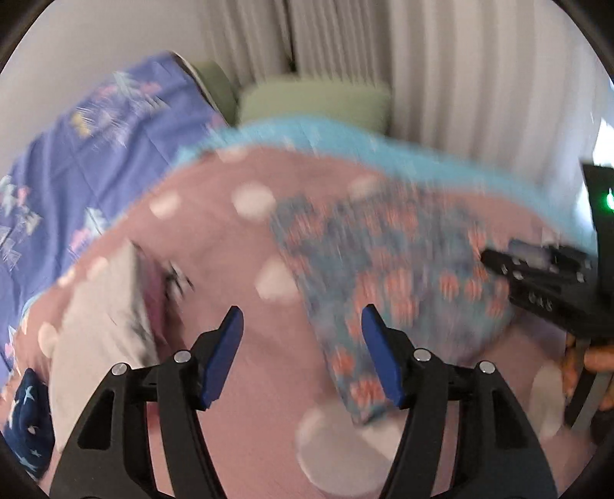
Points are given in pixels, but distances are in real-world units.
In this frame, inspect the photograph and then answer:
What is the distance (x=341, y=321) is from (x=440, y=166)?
1.181 ft

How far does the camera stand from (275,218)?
34.8cm

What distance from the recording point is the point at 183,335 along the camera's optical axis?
0.229 m

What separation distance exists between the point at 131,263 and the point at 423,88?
833 millimetres

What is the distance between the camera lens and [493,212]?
0.228 meters

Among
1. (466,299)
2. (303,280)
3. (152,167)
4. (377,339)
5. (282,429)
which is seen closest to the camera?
(377,339)

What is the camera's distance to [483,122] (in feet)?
1.535

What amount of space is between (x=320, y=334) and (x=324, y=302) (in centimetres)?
2.7

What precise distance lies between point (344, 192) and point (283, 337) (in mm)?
247

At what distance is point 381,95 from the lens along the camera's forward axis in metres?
0.488

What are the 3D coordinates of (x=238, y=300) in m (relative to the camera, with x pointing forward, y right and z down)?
(0.260, -0.076, 0.058)

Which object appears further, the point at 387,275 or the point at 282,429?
the point at 387,275

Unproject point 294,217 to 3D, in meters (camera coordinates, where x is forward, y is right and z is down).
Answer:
(0.333, -0.015, -0.045)

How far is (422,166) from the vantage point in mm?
377

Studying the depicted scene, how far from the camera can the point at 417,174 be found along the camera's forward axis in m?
0.365

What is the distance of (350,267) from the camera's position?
0.656 ft

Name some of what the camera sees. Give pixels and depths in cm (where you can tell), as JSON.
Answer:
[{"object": "purple quilt", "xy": [96, 154]}, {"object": "teal floral garment", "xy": [384, 269], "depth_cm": 18.7}, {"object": "turquoise blanket", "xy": [345, 142], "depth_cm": 45.4}, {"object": "green pillow", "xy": [315, 96], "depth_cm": 56.4}, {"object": "navy starred cloth", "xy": [27, 422]}, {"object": "pink dotted bedspread", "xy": [215, 246], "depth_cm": 33.5}]

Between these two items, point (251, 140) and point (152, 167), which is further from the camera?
point (152, 167)
